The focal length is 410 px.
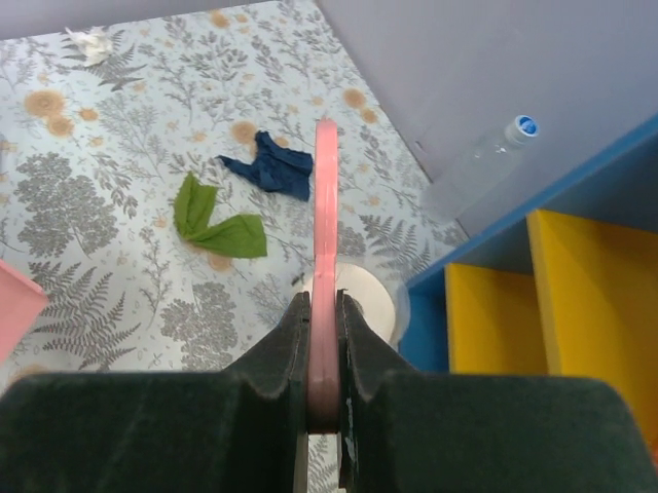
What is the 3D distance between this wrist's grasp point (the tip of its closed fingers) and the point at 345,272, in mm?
297

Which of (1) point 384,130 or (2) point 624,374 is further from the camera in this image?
(1) point 384,130

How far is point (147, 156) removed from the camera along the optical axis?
54.9cm

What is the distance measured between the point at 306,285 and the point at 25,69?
1.646 feet

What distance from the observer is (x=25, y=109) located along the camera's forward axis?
0.529 metres

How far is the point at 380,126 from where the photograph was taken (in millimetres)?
674

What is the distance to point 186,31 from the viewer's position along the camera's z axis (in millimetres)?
642

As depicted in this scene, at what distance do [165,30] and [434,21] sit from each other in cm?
41.4

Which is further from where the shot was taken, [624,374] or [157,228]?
[157,228]

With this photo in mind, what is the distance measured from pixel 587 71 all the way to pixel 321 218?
42.5 centimetres

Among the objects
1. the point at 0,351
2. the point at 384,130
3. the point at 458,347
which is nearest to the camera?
the point at 0,351

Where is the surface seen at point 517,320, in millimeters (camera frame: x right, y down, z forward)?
(204, 76, 435)

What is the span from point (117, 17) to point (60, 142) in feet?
0.827

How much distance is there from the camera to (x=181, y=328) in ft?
1.580

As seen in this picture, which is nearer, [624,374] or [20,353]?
[624,374]

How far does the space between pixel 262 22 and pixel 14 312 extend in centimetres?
61.9

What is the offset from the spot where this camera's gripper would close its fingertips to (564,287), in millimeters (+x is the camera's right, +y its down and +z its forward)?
(178, 8, 152)

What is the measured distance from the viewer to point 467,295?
434 millimetres

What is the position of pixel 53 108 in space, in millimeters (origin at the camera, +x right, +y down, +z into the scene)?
(-372, -193, 539)

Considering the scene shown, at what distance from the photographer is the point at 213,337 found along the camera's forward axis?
1.600 feet

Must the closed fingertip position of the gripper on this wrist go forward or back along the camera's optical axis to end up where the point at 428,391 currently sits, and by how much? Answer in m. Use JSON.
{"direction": "back", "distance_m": 0.116}

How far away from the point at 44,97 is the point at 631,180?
67.1 centimetres

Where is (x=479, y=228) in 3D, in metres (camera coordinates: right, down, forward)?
(0.237, -0.035, 0.636)

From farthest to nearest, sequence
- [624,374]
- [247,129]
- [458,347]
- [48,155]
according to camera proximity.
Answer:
1. [247,129]
2. [48,155]
3. [458,347]
4. [624,374]

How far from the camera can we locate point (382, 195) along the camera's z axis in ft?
2.050

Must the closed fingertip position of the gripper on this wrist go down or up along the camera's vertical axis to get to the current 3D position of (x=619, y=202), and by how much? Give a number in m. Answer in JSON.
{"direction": "up", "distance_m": 0.056}

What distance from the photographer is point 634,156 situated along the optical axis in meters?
0.250
